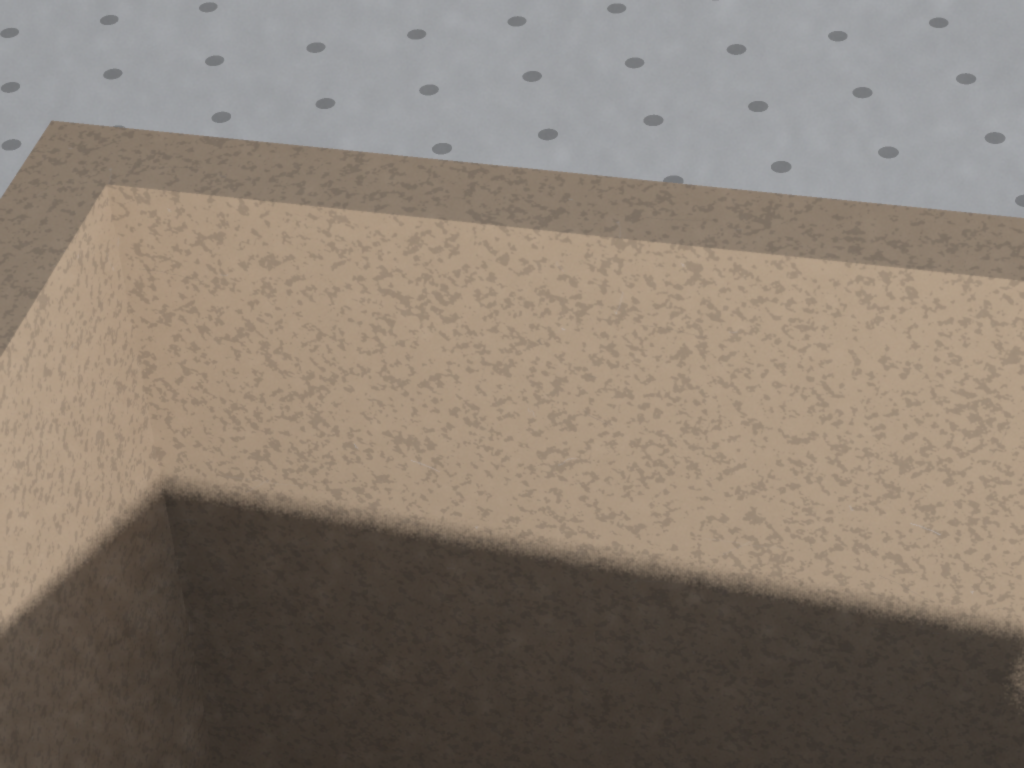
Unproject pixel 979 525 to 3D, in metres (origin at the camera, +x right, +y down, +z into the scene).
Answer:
(0.051, 0.015, 0.312)

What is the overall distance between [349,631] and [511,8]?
0.33 metres

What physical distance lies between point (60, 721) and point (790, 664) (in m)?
0.08

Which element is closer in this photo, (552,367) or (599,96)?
(552,367)

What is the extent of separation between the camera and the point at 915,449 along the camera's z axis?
307 millimetres

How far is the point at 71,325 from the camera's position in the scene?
30.7 cm

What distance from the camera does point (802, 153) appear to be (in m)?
0.60

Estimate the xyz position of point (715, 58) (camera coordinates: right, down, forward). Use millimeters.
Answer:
(45, -72, 630)

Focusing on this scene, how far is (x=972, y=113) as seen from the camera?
60.8 cm

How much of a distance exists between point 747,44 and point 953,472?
0.34 meters

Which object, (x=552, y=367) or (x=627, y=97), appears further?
(x=627, y=97)

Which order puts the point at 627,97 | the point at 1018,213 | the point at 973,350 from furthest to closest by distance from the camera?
1. the point at 627,97
2. the point at 1018,213
3. the point at 973,350

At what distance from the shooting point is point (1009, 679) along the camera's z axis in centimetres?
32.5

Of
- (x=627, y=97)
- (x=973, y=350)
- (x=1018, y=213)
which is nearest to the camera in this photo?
(x=973, y=350)

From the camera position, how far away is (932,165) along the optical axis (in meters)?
0.59

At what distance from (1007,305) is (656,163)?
0.31m

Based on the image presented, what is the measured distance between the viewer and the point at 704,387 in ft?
1.01

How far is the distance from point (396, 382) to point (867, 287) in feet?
0.19

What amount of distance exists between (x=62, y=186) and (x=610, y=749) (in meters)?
0.10

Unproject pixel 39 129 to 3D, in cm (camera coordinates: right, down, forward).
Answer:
(-10.4, -5.6, 62.5)

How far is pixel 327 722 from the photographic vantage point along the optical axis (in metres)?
0.36

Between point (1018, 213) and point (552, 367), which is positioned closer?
point (552, 367)

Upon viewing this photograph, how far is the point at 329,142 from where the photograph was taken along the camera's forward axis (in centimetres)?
61.4
